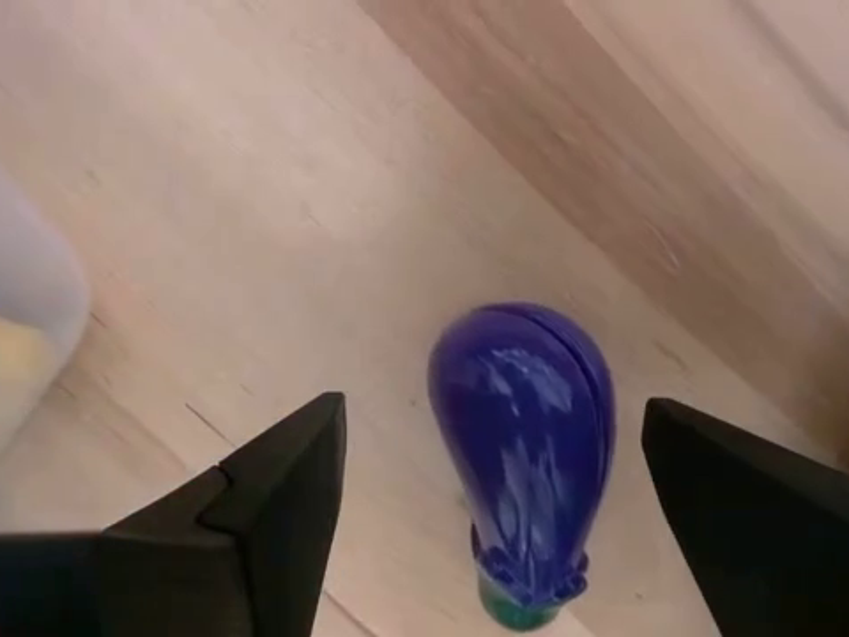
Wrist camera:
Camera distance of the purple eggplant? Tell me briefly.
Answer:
Roughly 10.6 cm from the viewpoint.
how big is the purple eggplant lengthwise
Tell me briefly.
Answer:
Around 6.3 cm long.
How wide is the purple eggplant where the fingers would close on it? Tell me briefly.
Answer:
3.0 cm or so.
